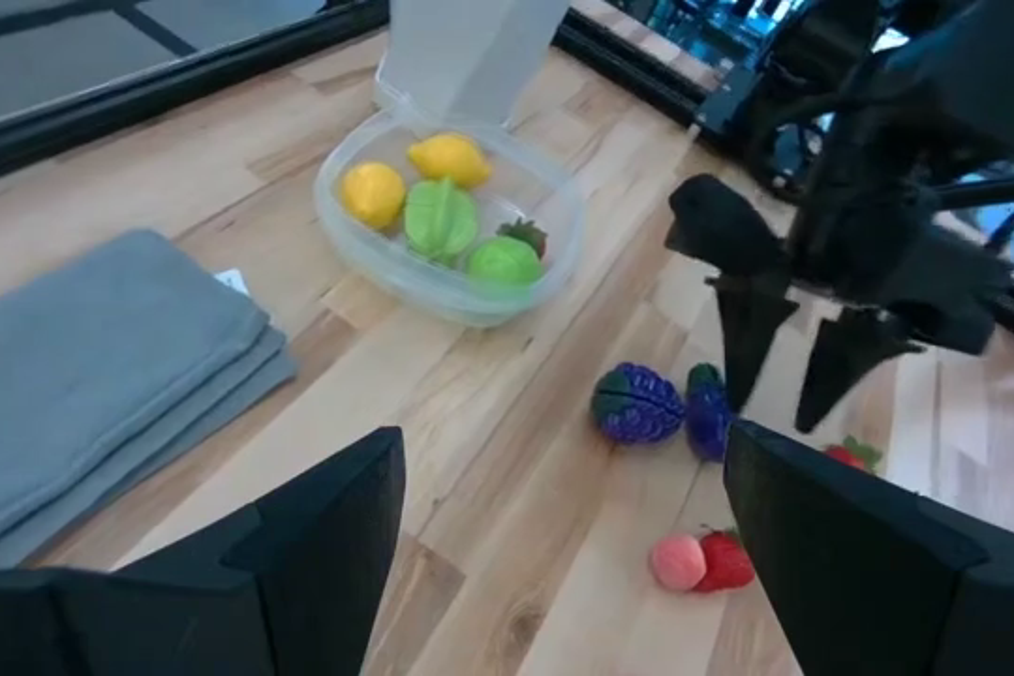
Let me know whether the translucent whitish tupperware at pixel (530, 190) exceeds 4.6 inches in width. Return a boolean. true
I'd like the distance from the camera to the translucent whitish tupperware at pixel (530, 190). Around 51.6 centimeters.
